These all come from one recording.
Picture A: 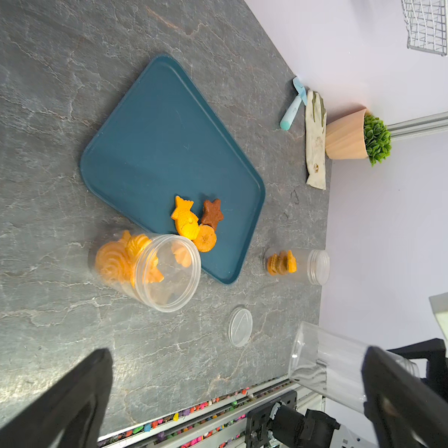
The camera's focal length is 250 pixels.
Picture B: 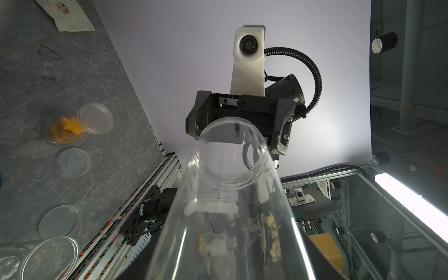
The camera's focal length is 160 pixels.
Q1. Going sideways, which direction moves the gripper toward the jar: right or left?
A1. left

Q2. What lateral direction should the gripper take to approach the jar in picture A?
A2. right

